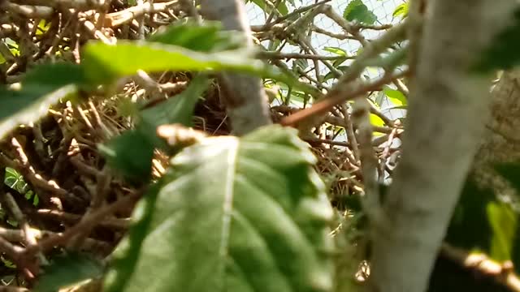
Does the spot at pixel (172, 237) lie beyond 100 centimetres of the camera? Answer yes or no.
no
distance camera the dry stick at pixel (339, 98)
Close to 74 centimetres.
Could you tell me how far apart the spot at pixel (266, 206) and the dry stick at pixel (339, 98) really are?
About 8 centimetres.
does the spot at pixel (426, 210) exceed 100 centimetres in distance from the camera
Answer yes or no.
no
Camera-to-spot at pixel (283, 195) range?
The camera is 74 centimetres from the spot at pixel (283, 195).
